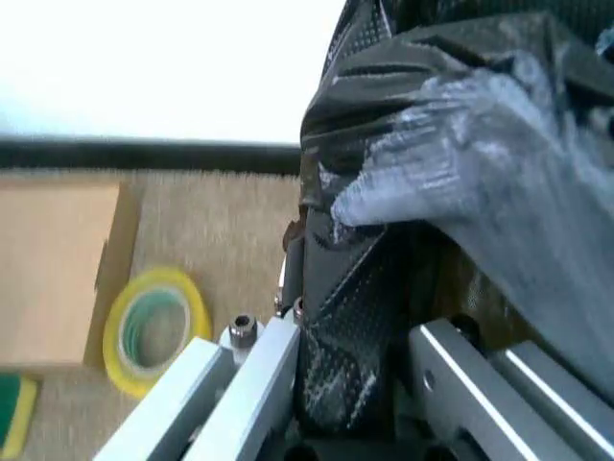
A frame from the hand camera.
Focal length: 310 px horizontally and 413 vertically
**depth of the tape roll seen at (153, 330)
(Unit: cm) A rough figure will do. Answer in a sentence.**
The camera sees the tape roll seen at (153, 330) at a depth of 40 cm.

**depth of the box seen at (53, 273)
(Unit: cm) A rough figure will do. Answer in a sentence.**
The camera sees the box seen at (53, 273) at a depth of 37 cm.

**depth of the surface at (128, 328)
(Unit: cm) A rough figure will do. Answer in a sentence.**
The camera sees the surface at (128, 328) at a depth of 37 cm.

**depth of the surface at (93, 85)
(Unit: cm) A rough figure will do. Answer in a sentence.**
The camera sees the surface at (93, 85) at a depth of 40 cm.

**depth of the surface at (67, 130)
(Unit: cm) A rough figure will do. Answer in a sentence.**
The camera sees the surface at (67, 130) at a depth of 45 cm.

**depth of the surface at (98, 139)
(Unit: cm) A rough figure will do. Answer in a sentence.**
The camera sees the surface at (98, 139) at a depth of 47 cm.

